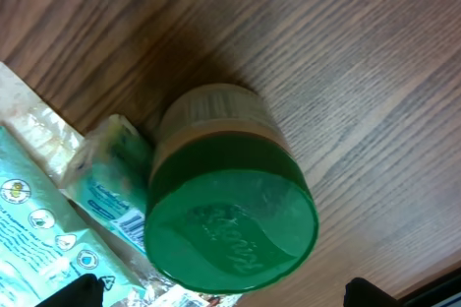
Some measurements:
relative to the camera, is the green lid seen at <232, 222> farther or closer than the teal wipes pack seen at <10, 245>? Closer
Across the image, toward the teal wipes pack seen at <10, 245>, which way does the small teal pack seen at <103, 182> need to go? Left or right? Left
To get to the green lid seen at <232, 222> in this view, which way must the teal wipes pack seen at <10, 245> slide, left or right? Right
With respect to the image's vertical axis, is the teal wipes pack seen at <10, 245> displaced down or up from the small teal pack seen at <103, 182>? Down
Would 0.1 meters of travel straight ahead put the fingertips short of the small teal pack seen at <103, 182>? Return a boolean. False
